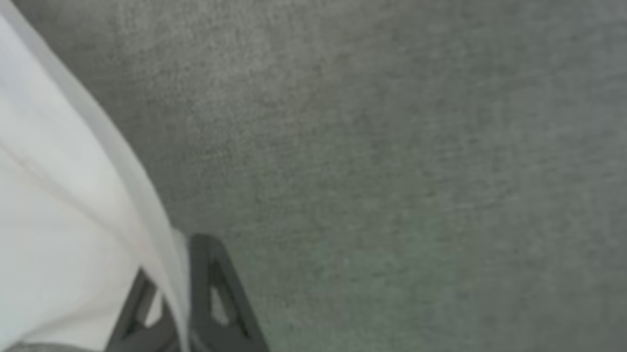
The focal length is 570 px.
Tell me how far into the scene the spot at (404, 120) sits, measured from the camera. Use centimetres. -> 12.5 centimetres
How far from the camera would you say the spot at (515, 38) is? Use centimetres. -> 12.3 centimetres
Tell me how far into the scene the spot at (80, 57) sits, measured from the camera. Use centimetres. -> 11.5 centimetres
